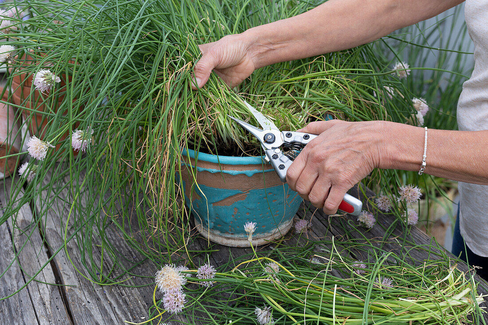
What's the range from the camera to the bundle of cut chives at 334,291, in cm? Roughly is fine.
49 cm
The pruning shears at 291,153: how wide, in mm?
53 mm
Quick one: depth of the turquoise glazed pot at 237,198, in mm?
618 mm
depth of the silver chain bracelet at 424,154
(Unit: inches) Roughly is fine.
22 in
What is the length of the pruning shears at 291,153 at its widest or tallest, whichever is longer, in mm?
191 mm
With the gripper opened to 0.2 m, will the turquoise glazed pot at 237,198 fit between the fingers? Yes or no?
yes
